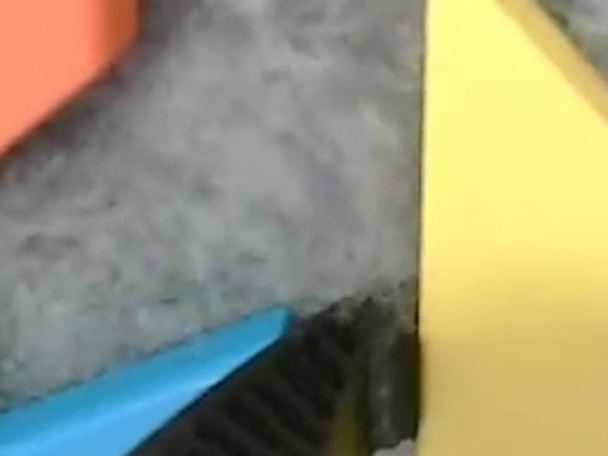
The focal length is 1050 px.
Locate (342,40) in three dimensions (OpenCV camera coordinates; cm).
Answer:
(0.3, -1.7, 9.8)

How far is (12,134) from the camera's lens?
0.102m

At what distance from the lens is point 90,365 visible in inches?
5.08

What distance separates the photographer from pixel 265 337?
11.2cm

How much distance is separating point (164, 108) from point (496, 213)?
34mm

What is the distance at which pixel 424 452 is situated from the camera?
0.117 metres

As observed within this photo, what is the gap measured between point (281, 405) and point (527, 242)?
2.8 cm

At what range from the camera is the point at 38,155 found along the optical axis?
11.3cm

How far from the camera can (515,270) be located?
0.333 feet

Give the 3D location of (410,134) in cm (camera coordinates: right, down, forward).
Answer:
(1.0, -0.9, 10.2)

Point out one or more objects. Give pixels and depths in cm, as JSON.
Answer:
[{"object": "yellow triangle", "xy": [592, 382], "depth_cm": 10.5}]

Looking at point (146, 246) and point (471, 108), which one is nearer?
point (471, 108)

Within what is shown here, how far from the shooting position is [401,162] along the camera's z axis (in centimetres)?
10.3

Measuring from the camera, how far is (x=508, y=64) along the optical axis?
90mm

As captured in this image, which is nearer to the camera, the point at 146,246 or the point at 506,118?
the point at 506,118

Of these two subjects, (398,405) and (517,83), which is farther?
(398,405)
